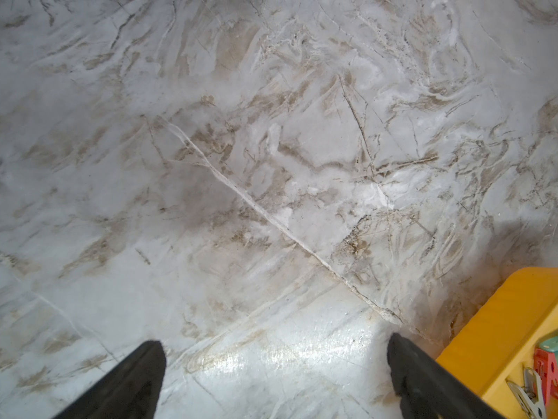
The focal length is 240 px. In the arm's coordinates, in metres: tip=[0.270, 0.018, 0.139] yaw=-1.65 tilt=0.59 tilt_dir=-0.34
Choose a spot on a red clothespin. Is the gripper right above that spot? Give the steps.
Red clothespin: pixel (546, 367)
Where the gripper would land: (253, 290)
Gap right in the image: about 0.319 m
Gap up in the image: about -0.084 m
Image right, in the arm's axes = (cos(yaw), sin(yaw)) = (cos(-1.65), sin(-1.65)) = (-0.079, -0.997)
Image up, in the arm's axes = (-sin(yaw), cos(yaw)) = (0.997, -0.079)
Move = gap right * image right + gap up * image up = 0.319 * (-0.079, -0.997) + (-0.084) * (0.997, -0.079) = (-0.109, -0.311) m
Goal = tip + move = (0.270, 0.018) + (-0.109, -0.311) = (0.161, -0.293) m
Distance to move = sqrt((-0.109)^2 + (-0.311)^2) = 0.330 m
Lined up (within 0.02 m)? 0.330 >= 0.02, so no
